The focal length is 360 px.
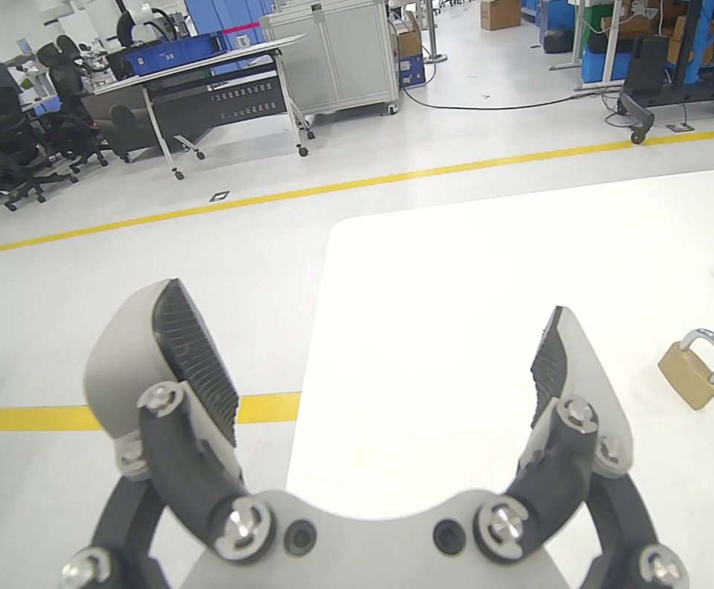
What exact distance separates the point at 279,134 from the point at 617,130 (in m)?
2.624

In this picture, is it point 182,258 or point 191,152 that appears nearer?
point 182,258

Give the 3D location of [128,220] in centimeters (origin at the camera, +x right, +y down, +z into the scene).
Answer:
(-156.9, -50.5, 249.3)

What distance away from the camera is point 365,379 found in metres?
0.338

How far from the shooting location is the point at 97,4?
2.849 meters

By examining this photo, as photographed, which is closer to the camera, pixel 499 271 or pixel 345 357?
pixel 345 357

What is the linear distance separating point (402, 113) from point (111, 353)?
128.83 inches

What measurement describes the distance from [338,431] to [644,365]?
0.272 metres

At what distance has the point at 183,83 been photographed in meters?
2.600

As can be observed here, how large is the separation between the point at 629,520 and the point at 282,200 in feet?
7.476

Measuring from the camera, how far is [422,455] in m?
0.278

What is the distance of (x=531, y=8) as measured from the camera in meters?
4.569

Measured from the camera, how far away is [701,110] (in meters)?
1.964

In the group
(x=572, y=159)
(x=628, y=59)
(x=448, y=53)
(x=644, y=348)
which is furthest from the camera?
(x=448, y=53)

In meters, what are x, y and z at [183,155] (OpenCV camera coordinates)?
(-1.605, -1.287, 3.330)

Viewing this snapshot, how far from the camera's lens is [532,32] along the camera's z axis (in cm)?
423.9

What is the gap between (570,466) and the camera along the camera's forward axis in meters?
0.068

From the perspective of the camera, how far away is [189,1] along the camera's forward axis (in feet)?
13.155

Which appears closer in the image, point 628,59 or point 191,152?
point 628,59

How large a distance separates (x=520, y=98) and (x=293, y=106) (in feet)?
5.894

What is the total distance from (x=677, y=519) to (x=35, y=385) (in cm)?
205.9

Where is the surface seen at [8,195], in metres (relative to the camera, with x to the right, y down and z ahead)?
(-3.397, -0.959, 3.452)

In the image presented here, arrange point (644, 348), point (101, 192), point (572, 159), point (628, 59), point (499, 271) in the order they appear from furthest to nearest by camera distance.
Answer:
point (101, 192) > point (628, 59) > point (572, 159) > point (499, 271) > point (644, 348)
